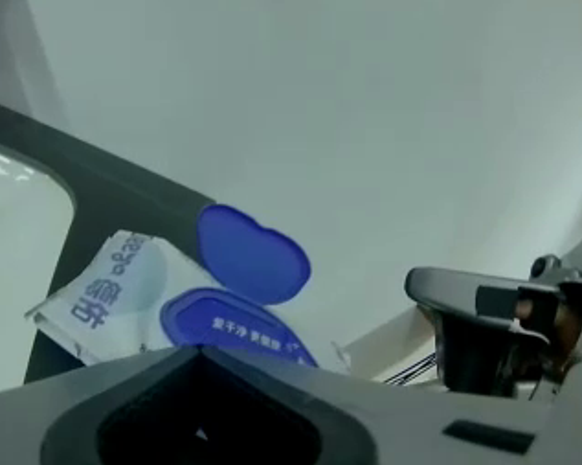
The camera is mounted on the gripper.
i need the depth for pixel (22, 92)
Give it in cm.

Pixel (22, 92) sits about 21.4 centimeters away.

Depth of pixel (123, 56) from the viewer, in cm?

About 25.7 centimeters from the camera.

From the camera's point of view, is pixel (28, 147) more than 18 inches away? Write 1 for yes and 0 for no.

0

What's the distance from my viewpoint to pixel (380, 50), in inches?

That's 15.7 inches.

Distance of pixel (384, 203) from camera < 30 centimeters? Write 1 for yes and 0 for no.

0

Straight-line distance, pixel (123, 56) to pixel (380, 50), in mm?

Around 376 millimeters, point to point.

